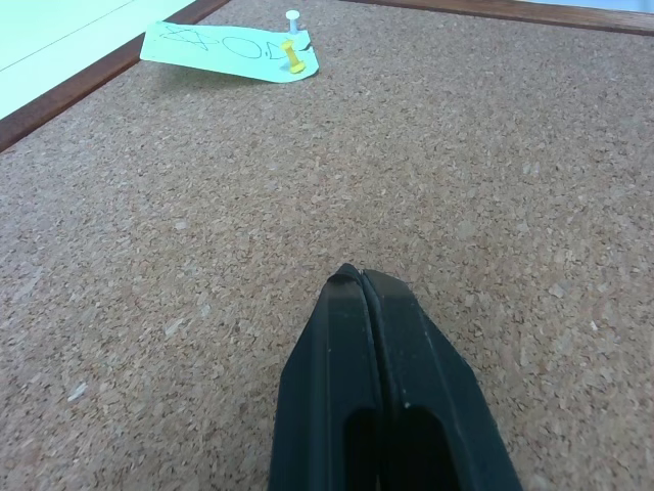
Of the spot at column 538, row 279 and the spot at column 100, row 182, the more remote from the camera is the spot at column 100, row 182.
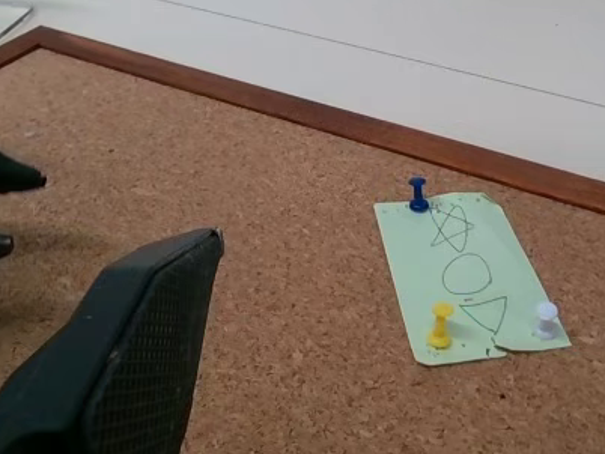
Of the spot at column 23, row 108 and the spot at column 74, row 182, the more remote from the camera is the spot at column 23, row 108.
